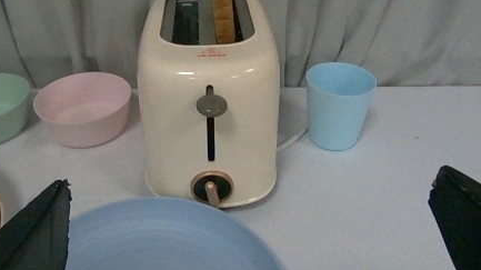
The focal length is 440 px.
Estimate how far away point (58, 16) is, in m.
0.549
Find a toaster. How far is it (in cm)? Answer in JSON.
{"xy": [208, 95], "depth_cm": 35.0}
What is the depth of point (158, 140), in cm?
39.3
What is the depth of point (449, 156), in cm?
50.0
